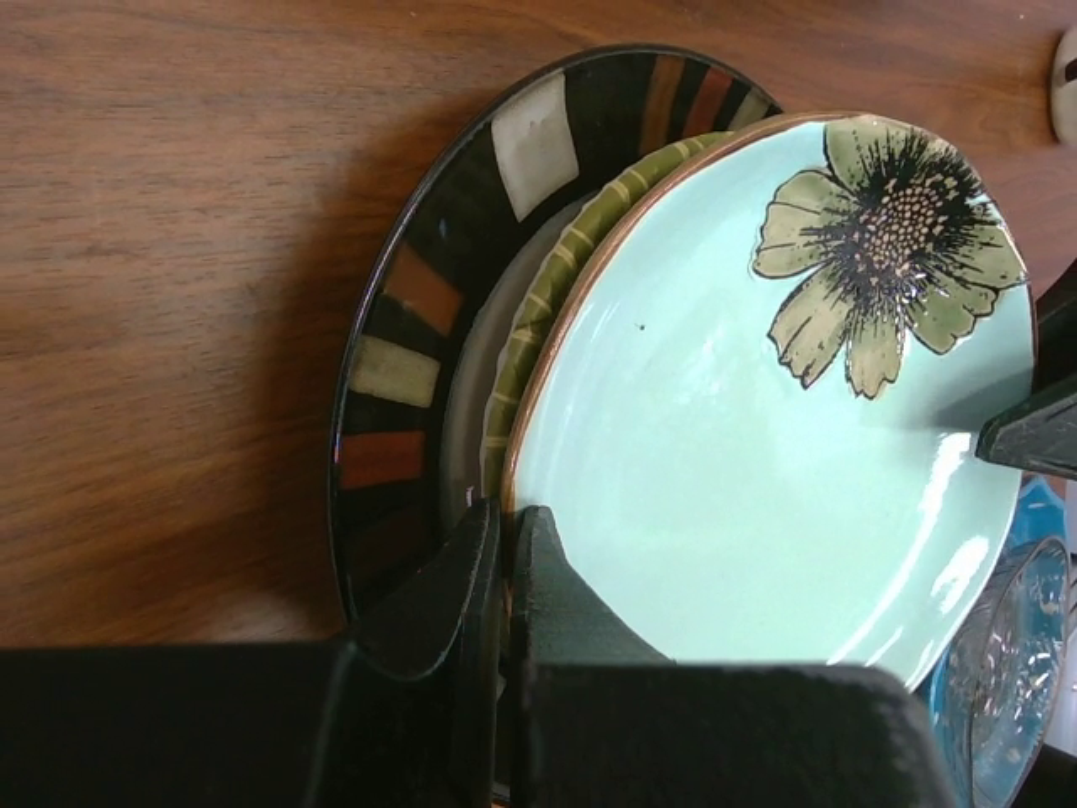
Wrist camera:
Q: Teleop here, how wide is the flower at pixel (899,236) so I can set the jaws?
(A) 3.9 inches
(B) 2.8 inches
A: (B) 2.8 inches
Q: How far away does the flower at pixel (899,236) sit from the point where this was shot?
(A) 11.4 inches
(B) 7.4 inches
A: (B) 7.4 inches
